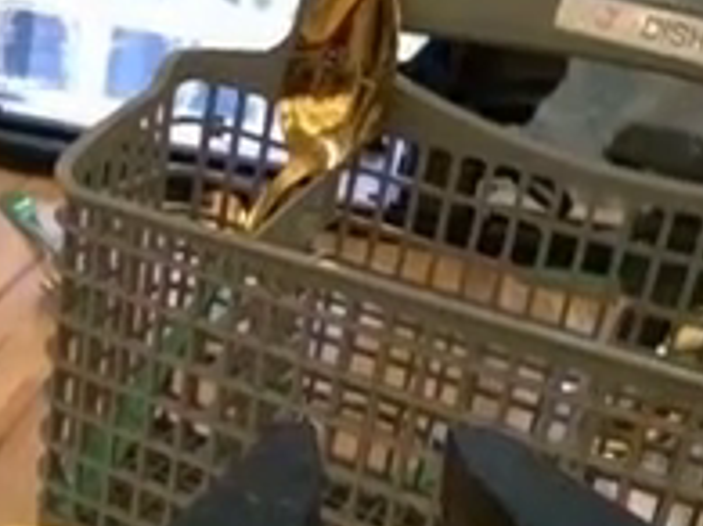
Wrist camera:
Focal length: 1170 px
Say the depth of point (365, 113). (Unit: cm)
Point (365, 113) sits about 36.9 centimeters away.
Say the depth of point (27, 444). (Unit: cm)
Point (27, 444) sits about 45.9 centimeters away.
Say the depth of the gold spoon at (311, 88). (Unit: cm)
The gold spoon at (311, 88) sits about 37.7 centimeters away.
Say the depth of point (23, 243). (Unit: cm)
Point (23, 243) sits about 65.8 centimeters away.
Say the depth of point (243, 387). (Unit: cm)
Point (243, 387) sits about 34.5 centimeters away.
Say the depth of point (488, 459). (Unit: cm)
Point (488, 459) sits about 9.5 centimeters away.
